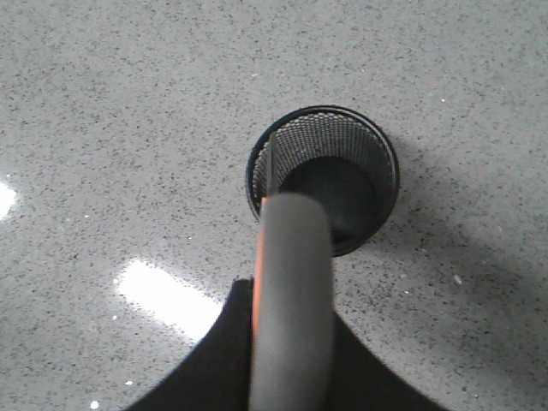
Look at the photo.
(1) What is the depth value of the surface at column 176, row 219, in centimetres?
Solution: 35.9
(2) 50 cm: is the surface at column 28, row 261 farther than that from the camera? (yes/no)
Solution: No.
(3) Tell me the distance between the camera and the surface at column 382, row 81. Report lengths in centimetres.
Solution: 35.6
(4) In terms of depth, which comes first from the camera: the surface at column 65, row 95 or the surface at column 128, row 336?
Solution: surface at column 128, row 336
(5) Work out how far the surface at column 28, row 261 is from the surface at column 428, row 31. Report lengths in centimetres.
Solution: 40.1
(6) dist the surface at column 372, row 254 to the surface at column 176, row 219, in centimetres?
Solution: 16.5
(7) Need depth of the surface at column 428, row 31 from the camera. Report lengths in centimetres.
Solution: 36.0
